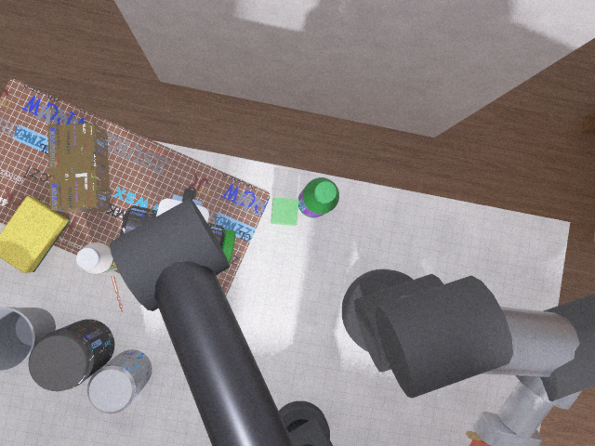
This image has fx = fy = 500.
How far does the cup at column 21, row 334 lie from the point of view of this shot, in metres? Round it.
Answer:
0.80
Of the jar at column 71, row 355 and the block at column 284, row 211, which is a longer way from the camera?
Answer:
block
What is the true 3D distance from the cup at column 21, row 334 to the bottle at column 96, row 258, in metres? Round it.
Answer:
0.22
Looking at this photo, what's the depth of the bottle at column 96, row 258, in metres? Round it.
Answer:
0.71
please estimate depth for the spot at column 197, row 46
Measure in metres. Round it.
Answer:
1.34
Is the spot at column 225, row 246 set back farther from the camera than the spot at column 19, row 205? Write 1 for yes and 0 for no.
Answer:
0
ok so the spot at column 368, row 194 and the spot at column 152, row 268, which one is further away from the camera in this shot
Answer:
spot at column 368, row 194
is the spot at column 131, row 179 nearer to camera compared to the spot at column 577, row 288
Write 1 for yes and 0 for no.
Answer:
1
